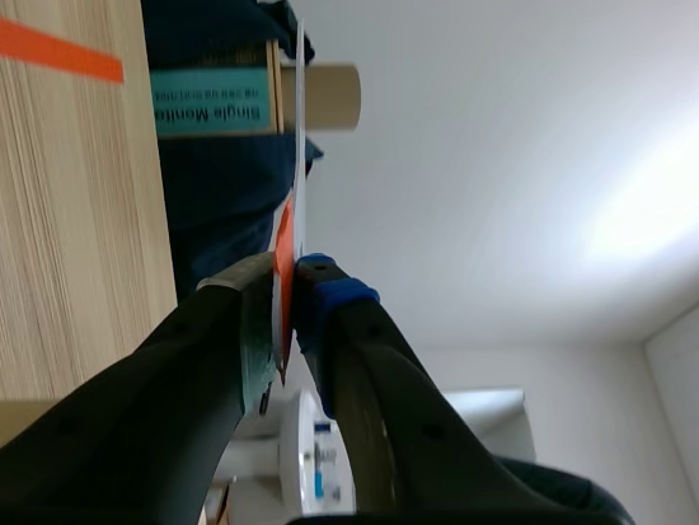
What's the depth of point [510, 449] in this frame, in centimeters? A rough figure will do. around 265 centimeters
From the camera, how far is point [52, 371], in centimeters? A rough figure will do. around 29 centimeters
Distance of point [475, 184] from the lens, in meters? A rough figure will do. around 1.47 meters
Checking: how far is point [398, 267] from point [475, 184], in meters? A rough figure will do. around 0.52 meters
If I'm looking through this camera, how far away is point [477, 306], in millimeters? around 2173 millimeters
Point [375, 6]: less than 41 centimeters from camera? nope
